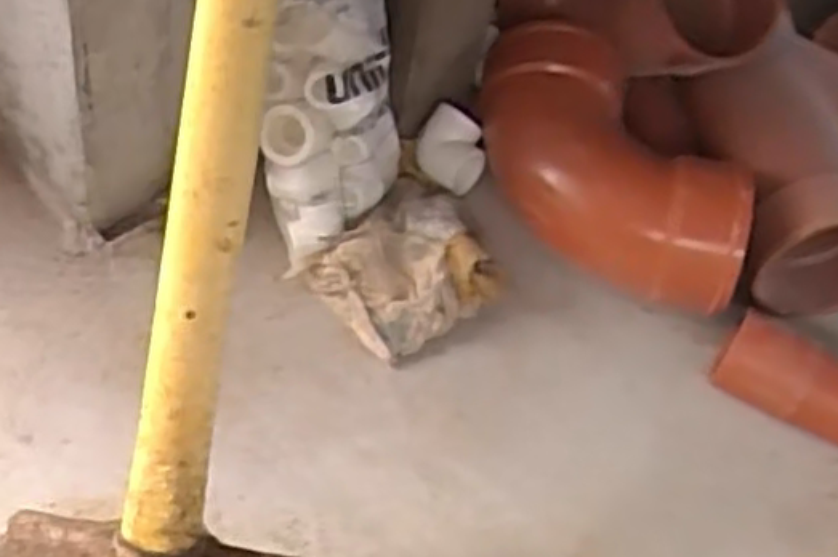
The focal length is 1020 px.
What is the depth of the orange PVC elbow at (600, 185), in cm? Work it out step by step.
Edge pixels: (485, 61), (735, 292)
Physical size ~ 26.5 cm
Size in pixels = sqrt((735 - 485)**2 + (292 - 61)**2) = 340 px
Depth = focal length * physical size / size in pixels = 1020 * 26.5 / 340 = 79.5 cm
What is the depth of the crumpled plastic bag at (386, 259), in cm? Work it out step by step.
Edge pixels: (332, 311), (456, 201)
Physical size ~ 12.4 cm
Size in pixels = sqrt((456 - 332)**2 + (311 - 201)**2) = 166 px
Depth = focal length * physical size / size in pixels = 1020 * 12.4 / 166 = 76.2 cm
